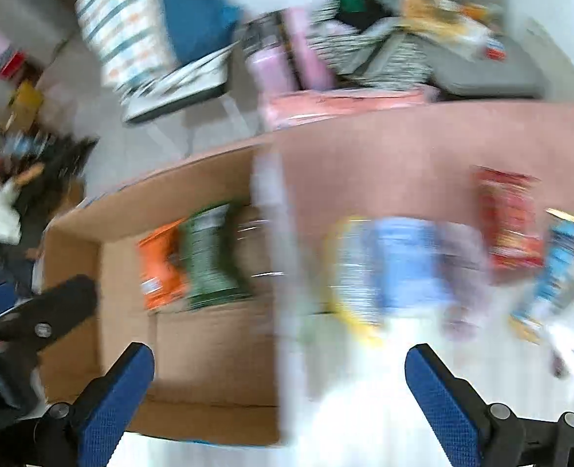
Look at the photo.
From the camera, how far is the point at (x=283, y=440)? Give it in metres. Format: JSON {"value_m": 0.188}
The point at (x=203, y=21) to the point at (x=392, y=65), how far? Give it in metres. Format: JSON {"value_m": 0.578}
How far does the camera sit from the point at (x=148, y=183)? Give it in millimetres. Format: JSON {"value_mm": 280}
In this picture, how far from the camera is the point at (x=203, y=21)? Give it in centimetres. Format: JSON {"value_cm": 73.8}
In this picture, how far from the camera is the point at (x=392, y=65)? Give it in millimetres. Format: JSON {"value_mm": 746}
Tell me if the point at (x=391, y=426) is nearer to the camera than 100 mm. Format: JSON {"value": false}
